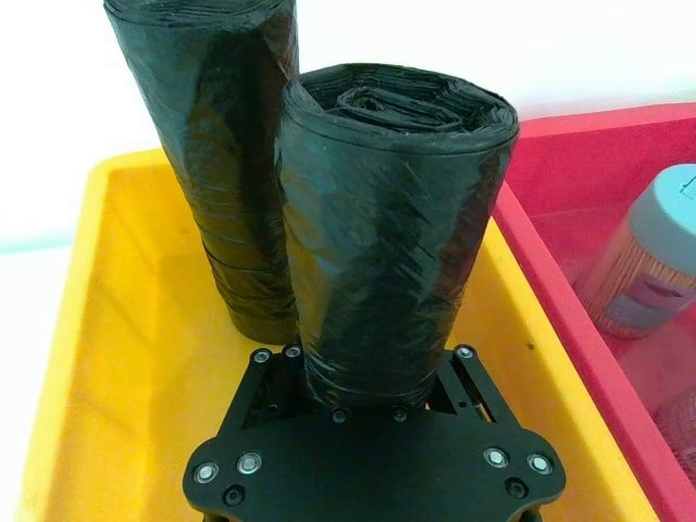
What's nearer the camera in this picture, the surface at (651, 33) or the surface at (328, 276)?
Answer:
surface at (328, 276)
Can you see whether the surface at (522, 448) or the surface at (451, 33) is farther from the camera?
Answer:
surface at (451, 33)
Checking: how far is the surface at (374, 194) from my camera right now (cm)? A rough figure will do. Leave out the unit.
Answer:
8
From the camera's point of view, which is nearer: the surface at (489, 193) or the surface at (489, 274)?
Answer:
surface at (489, 193)
